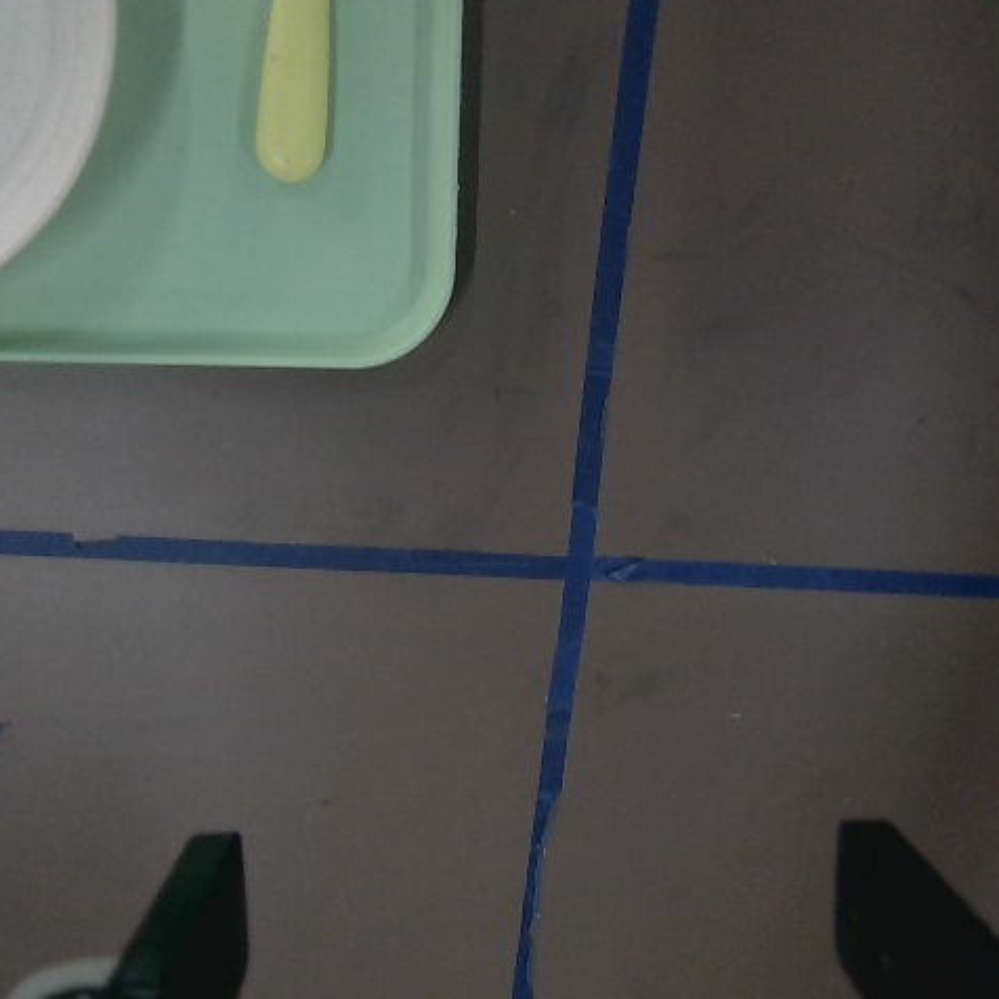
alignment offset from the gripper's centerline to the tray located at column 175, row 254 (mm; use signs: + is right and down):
(-110, -121)
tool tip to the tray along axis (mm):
178
